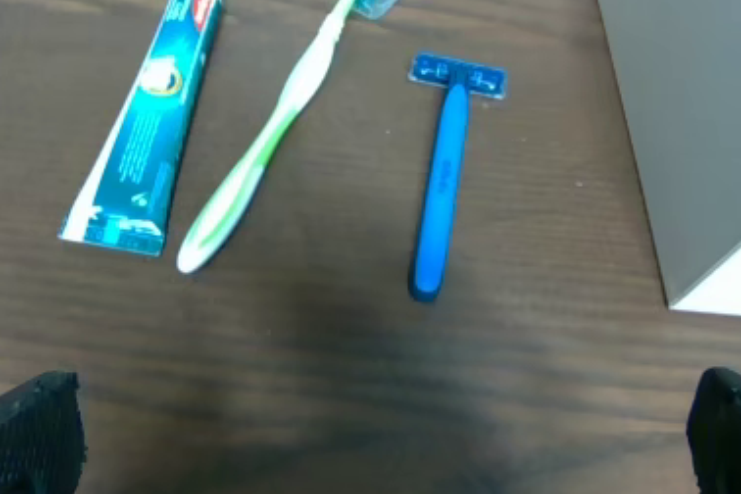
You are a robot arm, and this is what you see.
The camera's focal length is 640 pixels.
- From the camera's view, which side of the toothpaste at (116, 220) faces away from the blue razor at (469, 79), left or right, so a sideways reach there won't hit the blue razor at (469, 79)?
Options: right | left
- left
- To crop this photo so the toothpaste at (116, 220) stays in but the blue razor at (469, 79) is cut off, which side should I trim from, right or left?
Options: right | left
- right
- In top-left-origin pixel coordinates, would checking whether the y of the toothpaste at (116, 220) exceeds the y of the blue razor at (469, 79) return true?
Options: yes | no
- yes
